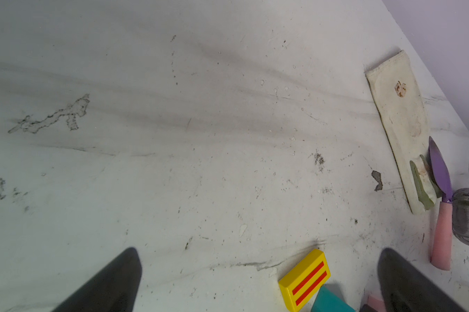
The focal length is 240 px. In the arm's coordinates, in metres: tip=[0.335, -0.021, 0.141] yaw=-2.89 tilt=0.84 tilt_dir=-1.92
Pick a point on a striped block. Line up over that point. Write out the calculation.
Striped block: pixel (308, 276)
Spot straight below the gripper: (179, 219)
Gap right in the picture ~ 0.132 m
Gap up in the picture ~ -0.063 m
Picture right, in the arm's axes = (cos(yaw), sin(yaw)) = (cos(-2.89), sin(-2.89)) = (-0.969, -0.249)
Picture up, in the arm's axes = (-sin(yaw), cos(yaw)) = (0.249, -0.969)
Move = gap right * picture right + gap up * picture up = 0.132 * (-0.969, -0.249) + (-0.063) * (0.249, -0.969) = (-0.144, 0.028) m
Goal = tip + move = (0.335, -0.021) + (-0.144, 0.028) = (0.191, 0.007) m
Length of the move = sqrt((-0.144)**2 + 0.028**2) = 0.147 m
Lined up before moving (within 0.02 m)? 0.147 >= 0.02, so no
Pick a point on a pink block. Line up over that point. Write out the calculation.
Pink block: pixel (376, 302)
Spot straight below the gripper: (179, 219)
Gap right in the picture ~ 0.258 m
Gap up in the picture ~ -0.119 m
Picture right, in the arm's axes = (cos(yaw), sin(yaw)) = (cos(-2.89), sin(-2.89)) = (-0.969, -0.249)
Picture up, in the arm's axes = (-sin(yaw), cos(yaw)) = (0.249, -0.969)
Move = gap right * picture right + gap up * picture up = 0.258 * (-0.969, -0.249) + (-0.119) * (0.249, -0.969) = (-0.280, 0.051) m
Goal = tip + move = (0.335, -0.021) + (-0.280, 0.051) = (0.055, 0.030) m
Length of the move = sqrt((-0.280)**2 + 0.051**2) = 0.285 m
Lined up before moving (within 0.02 m)? 0.285 >= 0.02, so no
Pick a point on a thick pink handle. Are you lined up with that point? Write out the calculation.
Thick pink handle: pixel (441, 254)
Spot straight below the gripper: (179, 219)
Gap right in the picture ~ 0.423 m
Gap up in the picture ~ -0.087 m
Picture right, in the arm's axes = (cos(yaw), sin(yaw)) = (cos(-2.89), sin(-2.89)) = (-0.969, -0.249)
Picture up, in the arm's axes = (-sin(yaw), cos(yaw)) = (0.249, -0.969)
Move = gap right * picture right + gap up * picture up = 0.423 * (-0.969, -0.249) + (-0.087) * (0.249, -0.969) = (-0.432, -0.021) m
Goal = tip + move = (0.335, -0.021) + (-0.432, -0.021) = (-0.097, -0.042) m
Length of the move = sqrt((-0.432)**2 + (-0.021)**2) = 0.433 m
Lined up (within 0.02 m)? 0.433 >= 0.02, so no
